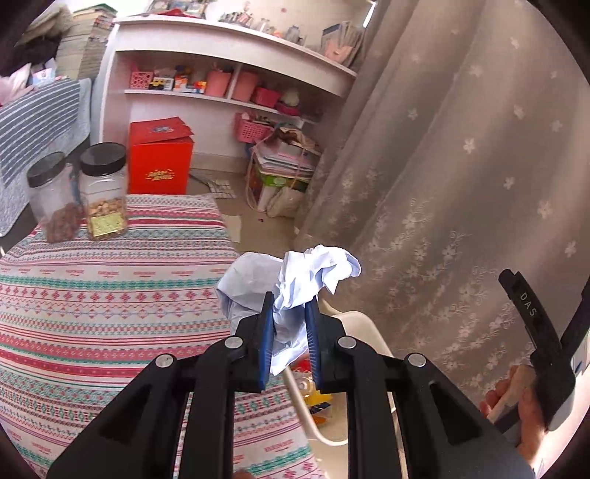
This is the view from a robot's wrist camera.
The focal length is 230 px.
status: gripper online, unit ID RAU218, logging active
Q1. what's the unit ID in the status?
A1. RAU218

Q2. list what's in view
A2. gripper, crumpled tissue, bin, patterned tablecloth, two jars, red box, shelves, curtain

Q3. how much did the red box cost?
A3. Can't tell the price from a photo.

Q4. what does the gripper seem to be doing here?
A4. Looks like it's dropping crumpled tissue into a bin.

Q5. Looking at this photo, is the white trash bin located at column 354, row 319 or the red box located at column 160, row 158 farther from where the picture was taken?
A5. The red box, I'd say.

